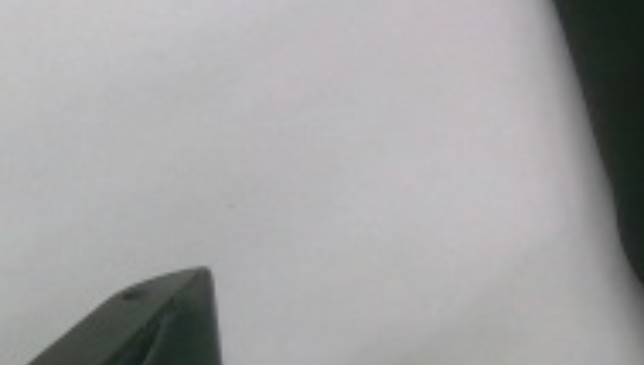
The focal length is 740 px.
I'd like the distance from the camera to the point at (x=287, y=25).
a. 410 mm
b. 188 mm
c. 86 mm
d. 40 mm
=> b
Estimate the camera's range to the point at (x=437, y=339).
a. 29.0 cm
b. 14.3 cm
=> b
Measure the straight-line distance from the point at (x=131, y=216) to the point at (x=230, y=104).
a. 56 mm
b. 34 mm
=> b
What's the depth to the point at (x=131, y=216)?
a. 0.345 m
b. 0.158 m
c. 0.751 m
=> b
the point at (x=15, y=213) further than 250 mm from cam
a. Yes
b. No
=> b
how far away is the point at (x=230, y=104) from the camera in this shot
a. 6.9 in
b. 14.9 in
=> a
